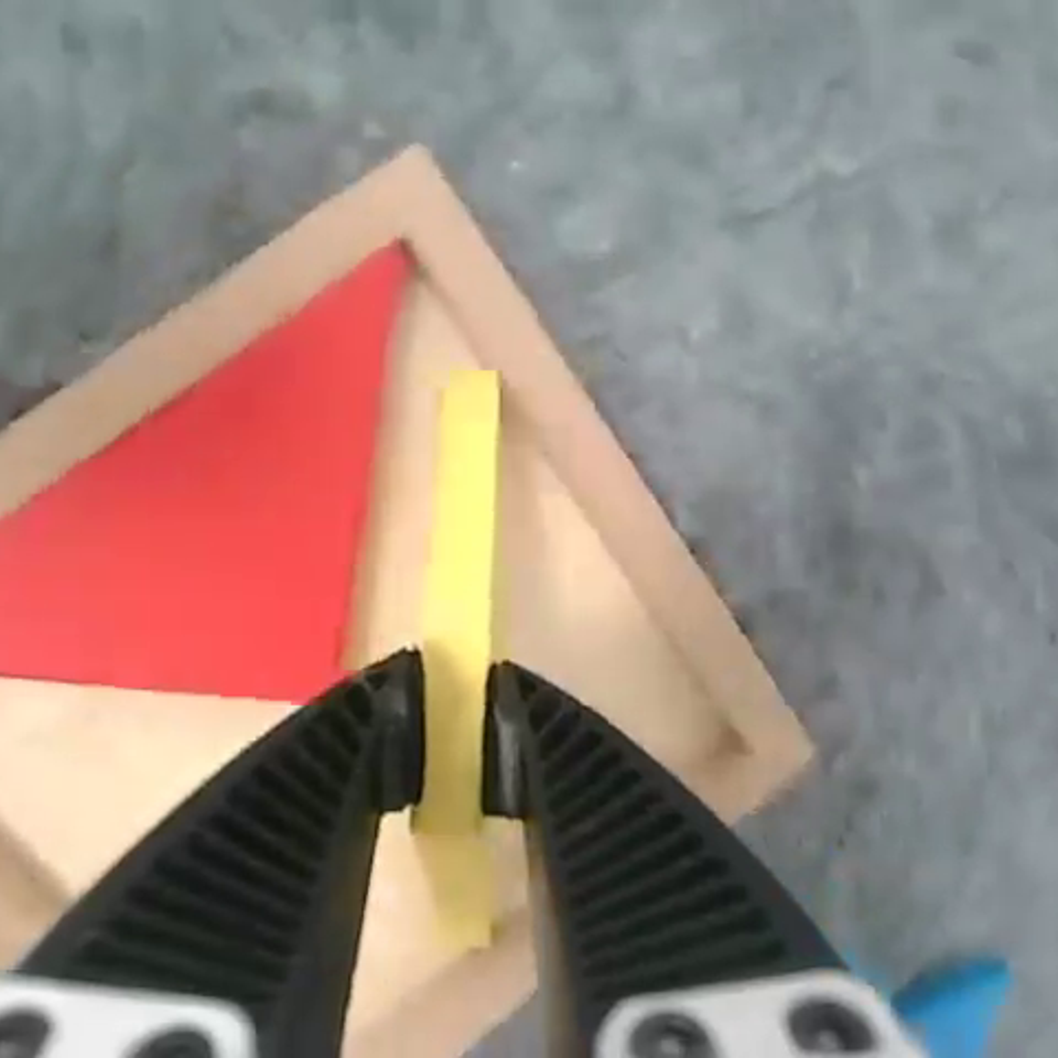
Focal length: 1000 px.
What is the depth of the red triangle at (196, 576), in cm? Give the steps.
Real span ≈ 4.5 cm
Edges: (106, 449), (283, 699)
Span in the image = √((283 − 106)² + (699 − 449)²) = 306 px
Depth = focal length × real span / span in the image = 1000 × 4.5 / 306 = 14.7 cm
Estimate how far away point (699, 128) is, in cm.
16.4
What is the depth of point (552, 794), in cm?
10.3
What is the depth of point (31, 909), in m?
0.148
